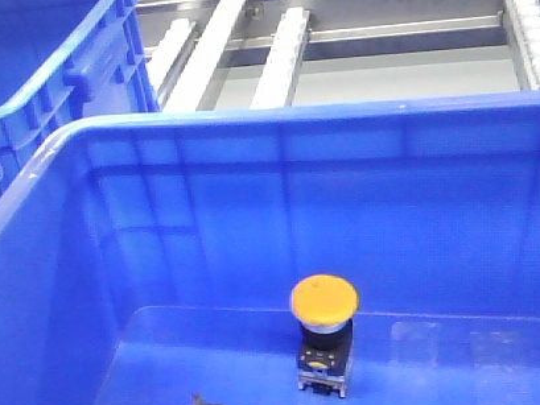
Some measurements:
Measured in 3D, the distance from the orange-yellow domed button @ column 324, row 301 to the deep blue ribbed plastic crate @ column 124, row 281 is 0.159m.
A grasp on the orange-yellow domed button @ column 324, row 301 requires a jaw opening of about 0.037m.
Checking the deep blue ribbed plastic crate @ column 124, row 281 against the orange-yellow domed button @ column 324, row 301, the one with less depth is the orange-yellow domed button.
